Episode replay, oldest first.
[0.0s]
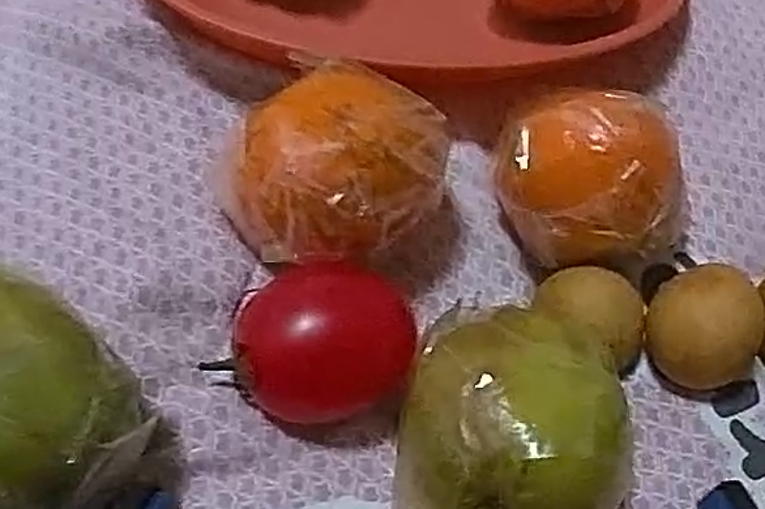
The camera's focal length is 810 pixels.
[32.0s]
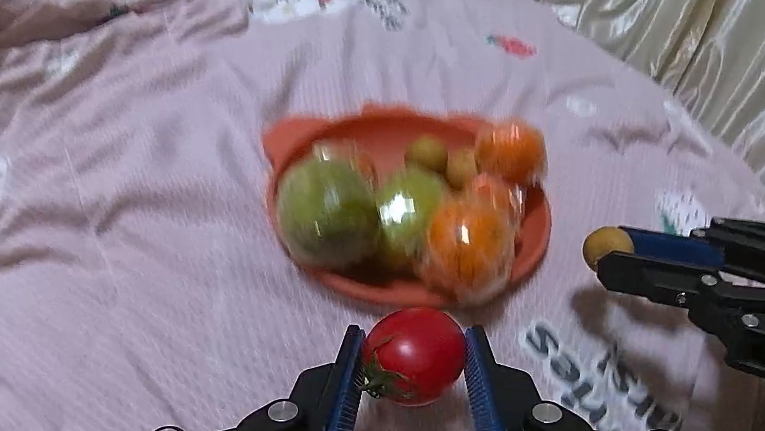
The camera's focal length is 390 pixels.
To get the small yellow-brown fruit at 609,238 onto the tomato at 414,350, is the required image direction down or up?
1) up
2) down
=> 2)
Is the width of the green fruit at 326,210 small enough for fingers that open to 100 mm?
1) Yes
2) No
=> 1)
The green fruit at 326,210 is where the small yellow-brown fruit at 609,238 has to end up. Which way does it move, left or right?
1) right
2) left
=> 2)
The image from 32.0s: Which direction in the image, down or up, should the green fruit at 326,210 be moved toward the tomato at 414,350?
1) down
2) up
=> 1)
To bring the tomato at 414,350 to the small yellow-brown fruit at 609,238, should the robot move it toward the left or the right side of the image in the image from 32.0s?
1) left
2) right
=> 2)
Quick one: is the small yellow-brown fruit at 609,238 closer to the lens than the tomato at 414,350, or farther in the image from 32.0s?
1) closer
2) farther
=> 2)
